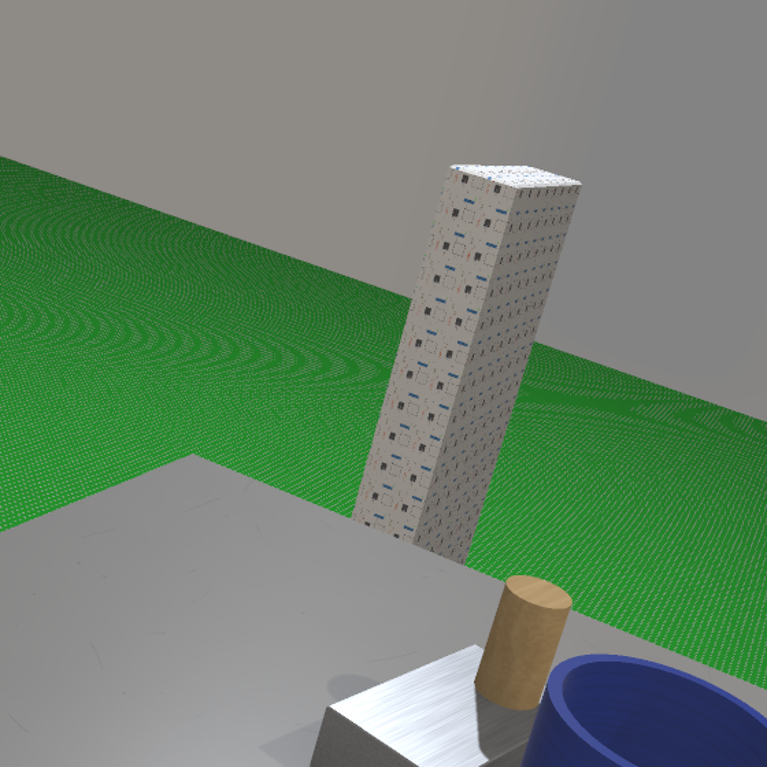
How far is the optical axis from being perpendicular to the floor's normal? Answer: 15°.
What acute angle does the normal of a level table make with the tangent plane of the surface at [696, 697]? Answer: 0°.
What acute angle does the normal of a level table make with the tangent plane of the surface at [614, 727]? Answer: 1°.
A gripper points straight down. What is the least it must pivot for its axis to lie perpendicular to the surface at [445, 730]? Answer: 0°.
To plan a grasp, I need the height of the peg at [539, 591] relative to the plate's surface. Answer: 4 cm.
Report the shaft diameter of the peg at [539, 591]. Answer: 2 cm.
